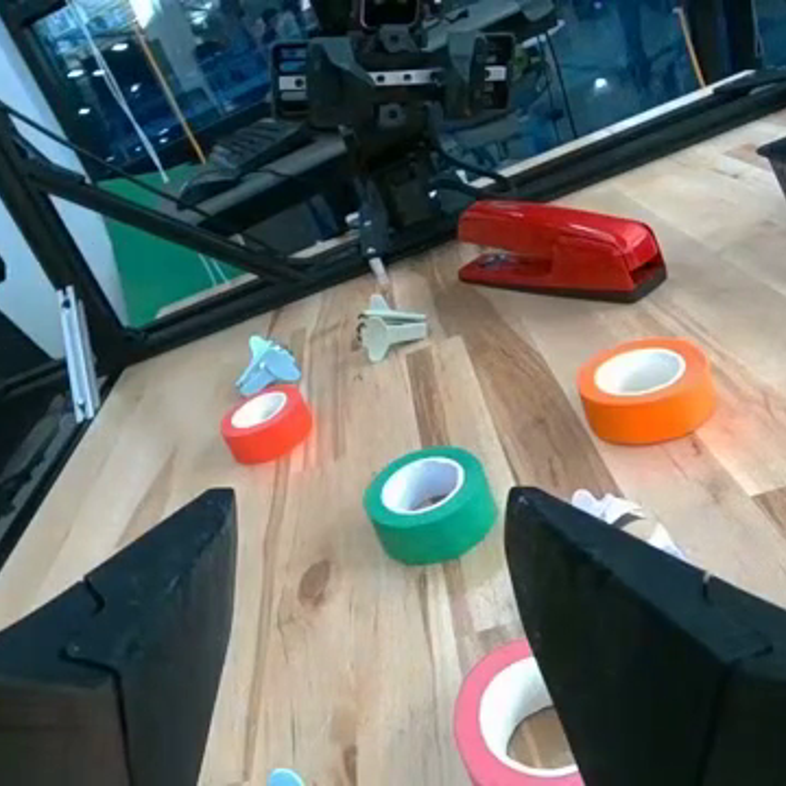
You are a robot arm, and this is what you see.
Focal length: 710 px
In the wrist camera image, does the gripper need to move up or down to point straight at the pink tape roll? -> It has to go down to point at the pink tape roll.
how far left or right do the fingers have to go to be in line with the pink tape roll -> For the pink tape roll: 5.4 cm to the right.
Current distance from fingertips to the red stapler? -> I estimate 43.9 cm.
Going 6 cm along the direction the fingers point: short of the pink tape roll still? -> Yes.
